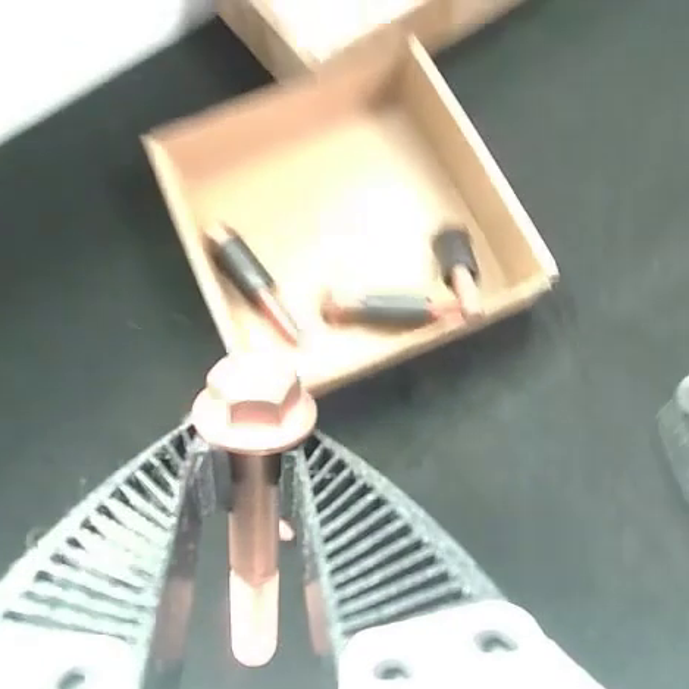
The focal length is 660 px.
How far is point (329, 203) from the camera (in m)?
0.370
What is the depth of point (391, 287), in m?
0.351
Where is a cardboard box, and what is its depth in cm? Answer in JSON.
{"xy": [338, 168], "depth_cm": 37.5}
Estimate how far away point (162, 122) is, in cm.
39.9
